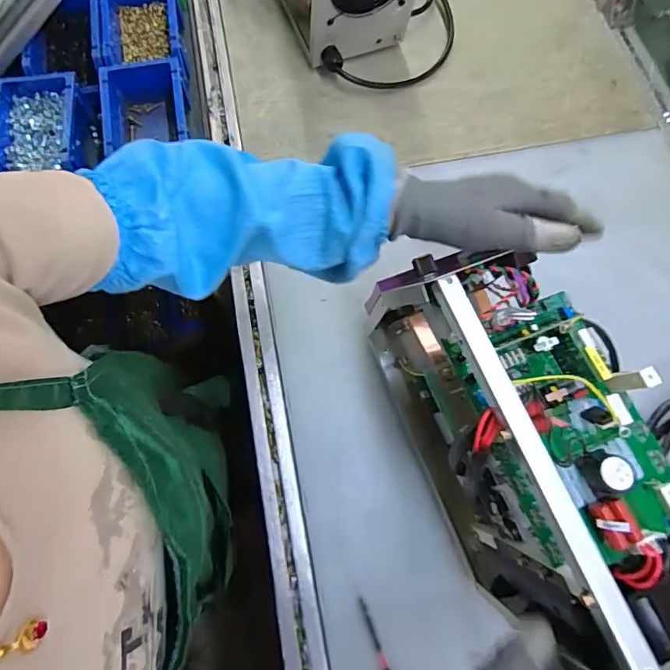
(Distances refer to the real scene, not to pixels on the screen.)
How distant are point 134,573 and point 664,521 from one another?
35.4 cm

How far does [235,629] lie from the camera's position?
42.70 inches

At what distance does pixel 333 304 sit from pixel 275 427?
0.528 feet

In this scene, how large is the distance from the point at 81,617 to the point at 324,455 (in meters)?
0.36

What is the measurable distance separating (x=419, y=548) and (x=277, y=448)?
17.5cm

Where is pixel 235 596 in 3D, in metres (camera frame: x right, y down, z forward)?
(-0.231, 0.558, 1.116)

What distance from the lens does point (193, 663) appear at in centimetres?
106.2

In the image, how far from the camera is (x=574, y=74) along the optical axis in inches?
26.80

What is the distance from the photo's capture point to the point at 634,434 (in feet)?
1.25

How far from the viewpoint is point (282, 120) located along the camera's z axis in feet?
2.05

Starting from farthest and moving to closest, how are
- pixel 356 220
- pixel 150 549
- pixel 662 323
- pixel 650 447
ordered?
pixel 662 323 > pixel 650 447 > pixel 356 220 > pixel 150 549

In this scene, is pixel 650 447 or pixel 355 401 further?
pixel 355 401

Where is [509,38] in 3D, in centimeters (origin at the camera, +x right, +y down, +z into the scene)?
(27.3, -47.3, 68.2)

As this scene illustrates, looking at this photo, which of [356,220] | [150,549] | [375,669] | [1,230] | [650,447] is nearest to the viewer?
[1,230]

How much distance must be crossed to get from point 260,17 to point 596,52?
533 millimetres

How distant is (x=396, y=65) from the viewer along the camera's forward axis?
655 millimetres

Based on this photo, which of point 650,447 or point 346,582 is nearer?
point 650,447

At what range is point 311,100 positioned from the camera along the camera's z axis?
0.63m

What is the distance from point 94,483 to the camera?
9.24 inches

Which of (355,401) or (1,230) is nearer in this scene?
(1,230)

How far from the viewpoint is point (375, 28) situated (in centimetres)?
59.9

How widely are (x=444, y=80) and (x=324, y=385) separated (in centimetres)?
48.5

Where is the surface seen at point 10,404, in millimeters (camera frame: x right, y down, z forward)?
(-146, 29, 203)
